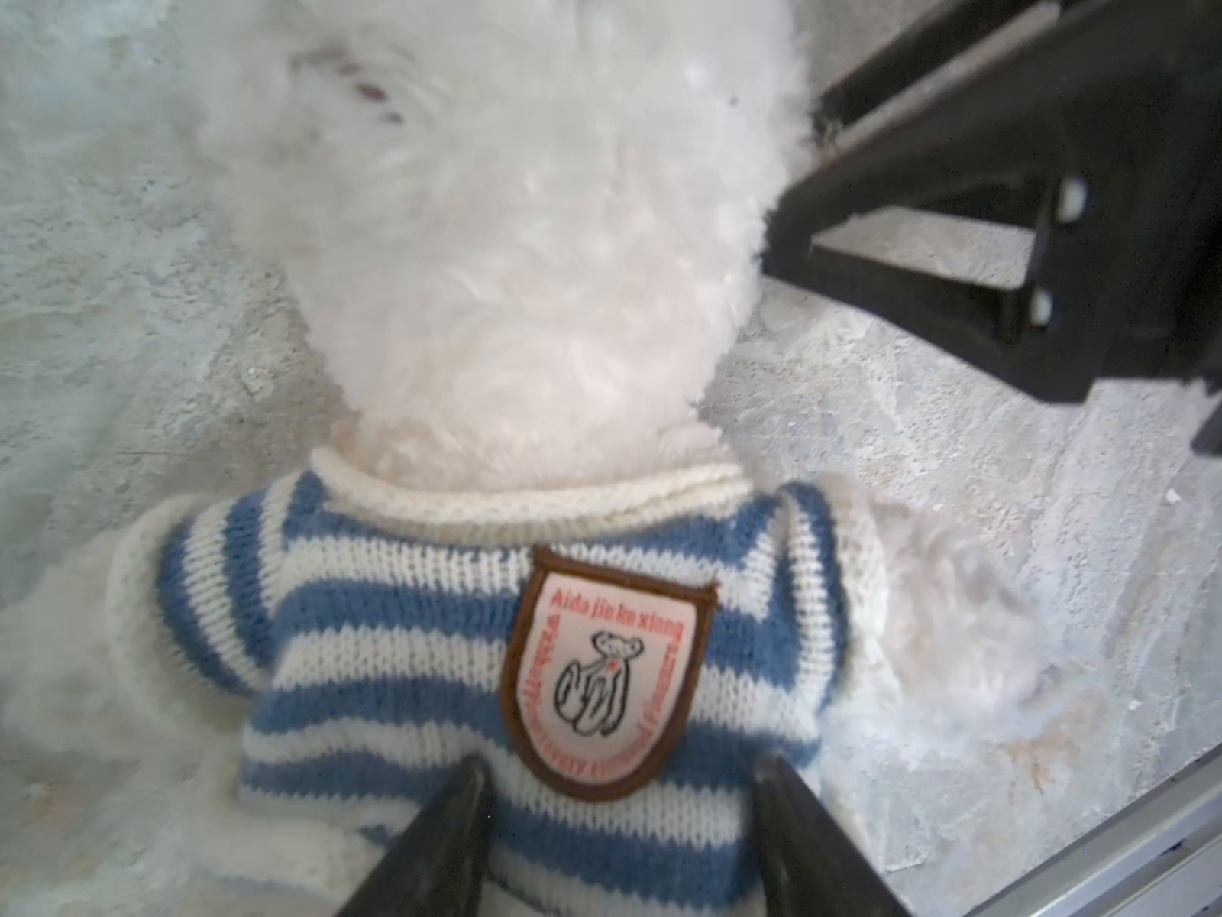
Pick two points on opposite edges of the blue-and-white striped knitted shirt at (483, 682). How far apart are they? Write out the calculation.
Physical span ≈ 13.2 cm
Edge pixels: (144, 669), (829, 696)
Span in pixels = √((829 − 144)² + (696 − 669)²) = 686 px
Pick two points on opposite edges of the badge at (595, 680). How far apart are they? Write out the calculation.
Physical span ≈ 3.1 cm
Edge pixels: (506, 659), (690, 703)
Span in pixels = √((690 − 506)² + (703 − 659)²) = 189 px
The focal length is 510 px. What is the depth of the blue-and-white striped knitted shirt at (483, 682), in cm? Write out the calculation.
Distance from the camera = focal length × physical span ÷ span in pixels = 510 × 13.2 ÷ 686 = 9.8 cm
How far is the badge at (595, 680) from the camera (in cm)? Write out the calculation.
Distance from the camera = focal length × physical span ÷ span in pixels = 510 × 3.1 ÷ 189 = 8.4 cm
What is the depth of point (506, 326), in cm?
8.6
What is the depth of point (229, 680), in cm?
10.4
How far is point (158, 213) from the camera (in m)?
0.152
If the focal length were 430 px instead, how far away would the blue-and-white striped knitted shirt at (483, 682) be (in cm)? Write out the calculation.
Distance from the camera = focal length × physical span ÷ span in pixels = 430 × 13.2 ÷ 686 = 8.3 cm
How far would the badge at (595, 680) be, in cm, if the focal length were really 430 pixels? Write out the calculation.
Distance from the camera = focal length × physical span ÷ span in pixels = 430 × 3.1 ÷ 189 = 7.1 cm
